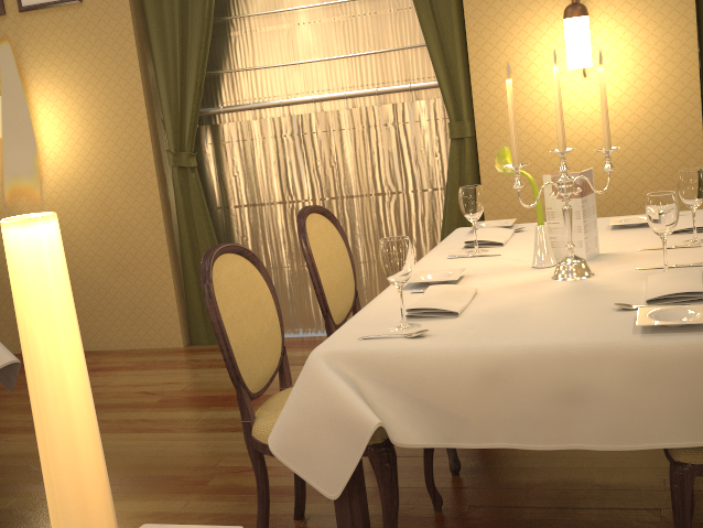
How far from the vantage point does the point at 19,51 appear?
5642mm

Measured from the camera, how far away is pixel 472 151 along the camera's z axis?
4999mm

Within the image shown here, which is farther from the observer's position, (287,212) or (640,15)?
(287,212)

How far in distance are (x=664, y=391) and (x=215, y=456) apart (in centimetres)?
220

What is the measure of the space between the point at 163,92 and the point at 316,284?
243 cm

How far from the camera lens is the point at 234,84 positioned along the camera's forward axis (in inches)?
218

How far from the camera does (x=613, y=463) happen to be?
3331mm

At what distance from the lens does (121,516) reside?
11.2 feet

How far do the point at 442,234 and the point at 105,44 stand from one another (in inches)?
85.1

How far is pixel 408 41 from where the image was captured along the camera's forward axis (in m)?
5.19

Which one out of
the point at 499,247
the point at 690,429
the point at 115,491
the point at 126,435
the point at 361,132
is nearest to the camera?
the point at 690,429

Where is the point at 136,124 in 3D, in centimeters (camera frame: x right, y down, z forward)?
(-121, -79, 551)

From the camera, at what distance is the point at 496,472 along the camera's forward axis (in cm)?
338

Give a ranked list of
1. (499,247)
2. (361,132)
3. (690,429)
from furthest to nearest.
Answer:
(361,132) > (499,247) > (690,429)

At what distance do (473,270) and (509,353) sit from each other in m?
0.89

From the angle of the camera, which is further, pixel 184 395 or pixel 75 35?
pixel 75 35

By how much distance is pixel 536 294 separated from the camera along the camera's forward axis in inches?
104

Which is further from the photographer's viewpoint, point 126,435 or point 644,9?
point 644,9

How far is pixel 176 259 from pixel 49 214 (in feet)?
18.0

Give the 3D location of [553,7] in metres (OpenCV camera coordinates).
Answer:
(0.98, -1.24, 4.71)

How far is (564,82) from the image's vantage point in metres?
4.76

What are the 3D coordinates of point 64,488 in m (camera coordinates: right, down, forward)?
(-0.08, 0.07, 0.29)

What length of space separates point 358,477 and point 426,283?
741mm
